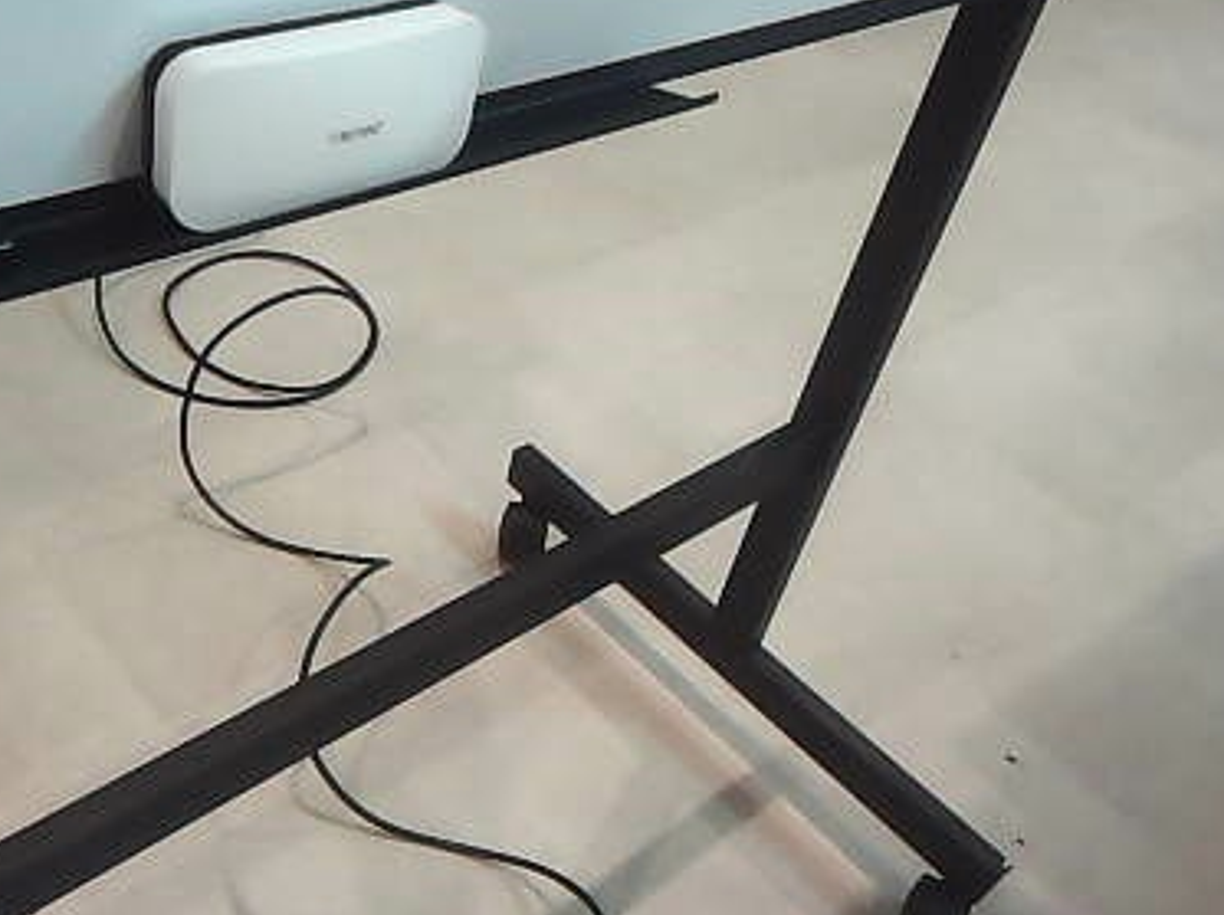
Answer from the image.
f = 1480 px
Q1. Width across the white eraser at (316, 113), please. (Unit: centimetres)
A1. 6.2 cm wide.

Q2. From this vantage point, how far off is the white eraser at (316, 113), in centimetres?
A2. Depth: 49.7 cm.

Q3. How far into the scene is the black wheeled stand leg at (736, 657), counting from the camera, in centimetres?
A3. It's 119.4 cm away.

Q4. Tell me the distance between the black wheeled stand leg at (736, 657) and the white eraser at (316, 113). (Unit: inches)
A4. About 31.3 in, straight-line.

